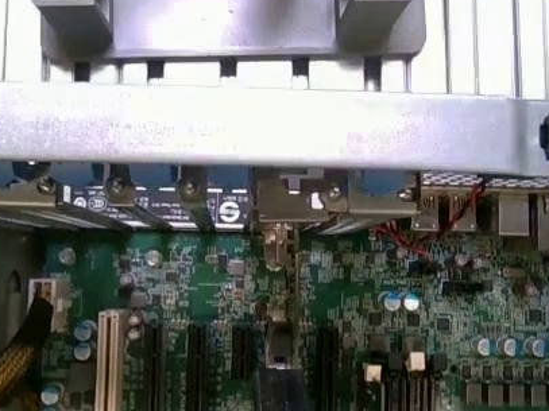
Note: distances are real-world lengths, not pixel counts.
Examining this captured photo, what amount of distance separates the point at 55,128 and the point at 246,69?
19.5 cm

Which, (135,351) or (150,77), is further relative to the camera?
(150,77)

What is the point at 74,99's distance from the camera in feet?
0.348

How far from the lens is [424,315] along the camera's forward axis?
10.25 inches

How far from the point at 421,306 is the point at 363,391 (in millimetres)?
49

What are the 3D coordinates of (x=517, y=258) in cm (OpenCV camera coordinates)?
(11.9, 2.6, 26.7)

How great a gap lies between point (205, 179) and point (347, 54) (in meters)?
0.174

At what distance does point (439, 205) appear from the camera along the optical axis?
257 mm

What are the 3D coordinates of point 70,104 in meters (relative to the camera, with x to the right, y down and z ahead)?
(-0.041, -0.021, 0.106)

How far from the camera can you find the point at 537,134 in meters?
0.116

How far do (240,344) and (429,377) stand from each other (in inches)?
3.53

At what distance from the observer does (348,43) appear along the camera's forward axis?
29.0 cm

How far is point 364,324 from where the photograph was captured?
0.845 ft

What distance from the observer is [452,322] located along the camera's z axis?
261mm

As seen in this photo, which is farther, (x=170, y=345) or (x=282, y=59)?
(x=282, y=59)

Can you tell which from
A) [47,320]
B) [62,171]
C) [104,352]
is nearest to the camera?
[62,171]

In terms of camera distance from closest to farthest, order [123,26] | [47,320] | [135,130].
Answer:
1. [135,130]
2. [47,320]
3. [123,26]

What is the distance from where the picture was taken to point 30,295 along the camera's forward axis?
0.224 meters

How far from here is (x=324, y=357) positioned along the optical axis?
0.821 ft

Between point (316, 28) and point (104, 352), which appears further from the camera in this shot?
point (316, 28)

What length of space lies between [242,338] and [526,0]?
24.6cm

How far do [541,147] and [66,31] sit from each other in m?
0.232

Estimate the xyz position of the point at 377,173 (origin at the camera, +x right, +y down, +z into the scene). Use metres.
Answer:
(0.026, -0.008, 0.139)
